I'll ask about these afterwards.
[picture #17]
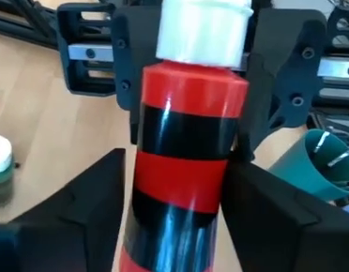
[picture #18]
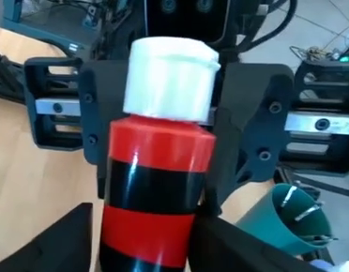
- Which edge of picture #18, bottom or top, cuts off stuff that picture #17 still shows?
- bottom
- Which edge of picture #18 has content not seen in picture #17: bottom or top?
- top
